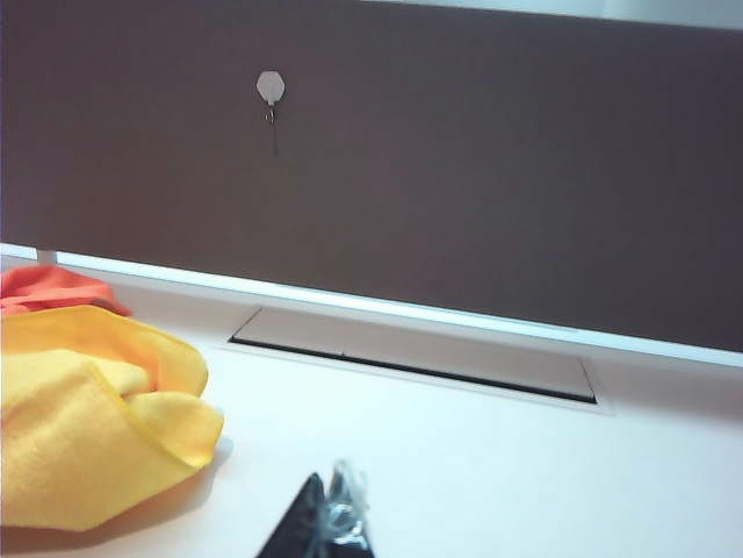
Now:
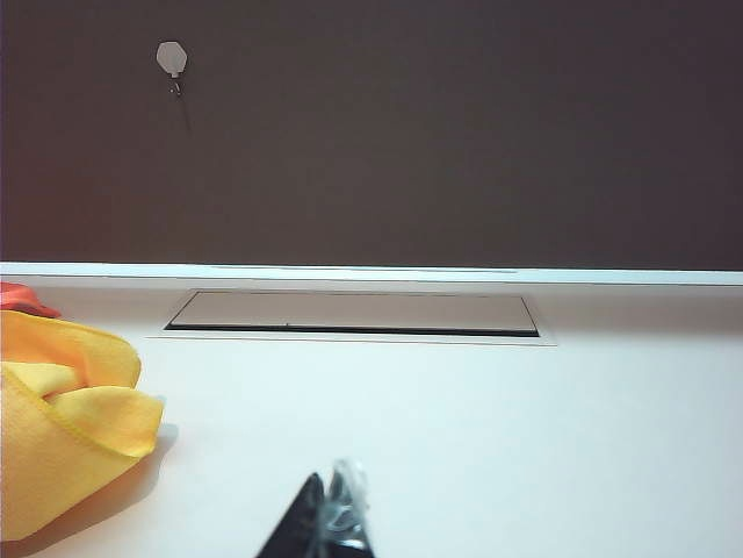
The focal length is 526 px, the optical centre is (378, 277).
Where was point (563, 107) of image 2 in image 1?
[647, 175]
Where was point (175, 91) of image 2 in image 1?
[269, 118]
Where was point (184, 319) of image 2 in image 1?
[246, 333]
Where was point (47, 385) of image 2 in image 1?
[125, 384]
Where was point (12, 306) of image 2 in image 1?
[91, 300]
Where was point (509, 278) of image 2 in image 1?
[569, 337]
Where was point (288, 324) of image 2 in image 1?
[344, 354]
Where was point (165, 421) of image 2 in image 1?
[223, 435]
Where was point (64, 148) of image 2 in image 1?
[160, 159]
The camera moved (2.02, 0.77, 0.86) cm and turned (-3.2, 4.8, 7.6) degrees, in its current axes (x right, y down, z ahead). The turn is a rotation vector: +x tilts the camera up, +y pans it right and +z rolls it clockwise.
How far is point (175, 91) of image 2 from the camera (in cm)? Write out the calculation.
Match in image 1: (269, 118)
Lens distortion: small
With the camera's turn undone = (269, 118) rotated by (3.2, -4.8, -7.6) degrees = (197, 101)
Parallax in x = 197 − 175 = 22 px
Pixels from centre = 197 − 378 = -181 px
Depth = (focal length × move right − pixels from centre × move ahead) ÷ parallax = (526 × 2.02 − (-181) × 0.86) ÷ 22 = (1062.52 − (-155.66)) ÷ 22 = 1218.18 ÷ 22 = 55.4 cm
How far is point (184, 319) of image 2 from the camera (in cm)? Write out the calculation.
Match in image 1: (246, 333)
Lens distortion: small
With the camera's turn undone = (246, 333) rotated by (3.2, -4.8, -7.6) degrees = (206, 325)
Parallax in x = 206 − 184 = 22 px
Pixels from centre = 206 − 378 = -172 px
Depth = (focal length × move right − pixels from centre × move ahead) ÷ parallax = (526 × 2.02 − (-172) × 0.86) ÷ 22 = (1062.52 − (-147.92)) ÷ 22 = 1210.44 ÷ 22 = 55.0 cm
